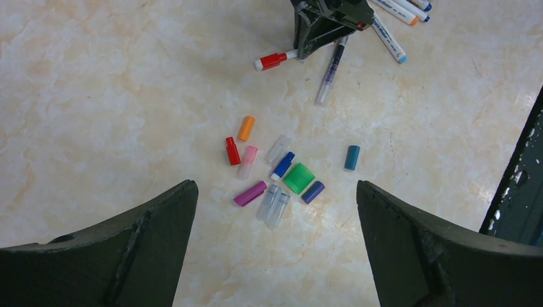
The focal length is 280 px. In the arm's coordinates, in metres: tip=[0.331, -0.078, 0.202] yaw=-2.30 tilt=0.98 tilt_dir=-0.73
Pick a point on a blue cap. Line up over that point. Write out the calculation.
Blue cap: at (314, 191)
Going straight down, the gripper lands at: (274, 186)
Error right in the image ≈ 0.048 m
Error up in the image ≈ -0.006 m
Image right, in the arm's axes = (cos(yaw), sin(yaw)) = (cos(-2.30), sin(-2.30)) = (-0.666, -0.746)
Image up, in the arm's axes = (-sin(yaw), cos(yaw)) = (0.746, -0.666)
Move = error right × image right + error up × image up = 0.048 × (-0.666, -0.746) + (-0.006) × (0.746, -0.666) = (-0.036, -0.032) m
New position = tip + move = (0.331, -0.078) + (-0.036, -0.032) = (0.295, -0.110) m
Distance to move = √((-0.036)² + (-0.032)²) = 0.048 m
Lined up before the move (within 0.02 m)? 0.048 ≥ 0.02, so no
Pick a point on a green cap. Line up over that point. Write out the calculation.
Green cap: at (300, 176)
Going straight down, the gripper lands at: (274, 186)
Error right in the image ≈ 0.031 m
Error up in the image ≈ 0.013 m
Image right, in the arm's axes = (cos(yaw), sin(yaw)) = (cos(-2.30), sin(-2.30)) = (-0.666, -0.746)
Image up, in the arm's axes = (-sin(yaw), cos(yaw)) = (0.746, -0.666)
Move = error right × image right + error up × image up = 0.031 × (-0.666, -0.746) + 0.013 × (0.746, -0.666) = (-0.011, -0.032) m
New position = tip + move = (0.331, -0.078) + (-0.011, -0.032) = (0.320, -0.110) m
Distance to move = √((-0.011)² + (-0.032)²) = 0.034 m
Lined up before the move (within 0.02 m)? 0.034 ≥ 0.02, so no
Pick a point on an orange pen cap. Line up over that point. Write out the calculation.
Orange pen cap: at (250, 119)
Going straight down, the gripper lands at: (274, 186)
Error right in the image ≈ -0.030 m
Error up in the image ≈ 0.080 m
Image right, in the arm's axes = (cos(yaw), sin(yaw)) = (cos(-2.30), sin(-2.30)) = (-0.666, -0.746)
Image up, in the arm's axes = (-sin(yaw), cos(yaw)) = (0.746, -0.666)
Move = error right × image right + error up × image up = -0.030 × (-0.666, -0.746) + 0.080 × (0.746, -0.666) = (0.080, -0.031) m
New position = tip + move = (0.331, -0.078) + (0.080, -0.031) = (0.411, -0.109) m
Distance to move = √(0.080² + (-0.031)²) = 0.086 m
Lined up before the move (within 0.02 m)? 0.086 ≥ 0.02, so no
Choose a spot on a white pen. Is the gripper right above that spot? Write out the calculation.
White pen: at (385, 33)
Going straight down, the gripper lands at: (274, 186)
Error right in the image ≈ 0.147 m
Error up in the image ≈ 0.204 m
Image right, in the arm's axes = (cos(yaw), sin(yaw)) = (cos(-2.30), sin(-2.30)) = (-0.666, -0.746)
Image up, in the arm's axes = (-sin(yaw), cos(yaw)) = (0.746, -0.666)
Move = error right × image right + error up × image up = 0.147 × (-0.666, -0.746) + 0.204 × (0.746, -0.666) = (0.054, -0.246) m
New position = tip + move = (0.331, -0.078) + (0.054, -0.246) = (0.385, -0.324) m
Distance to move = √(0.054² + (-0.246)²) = 0.252 m
Lined up (within 0.02 m)? 0.252 ≥ 0.02, so no
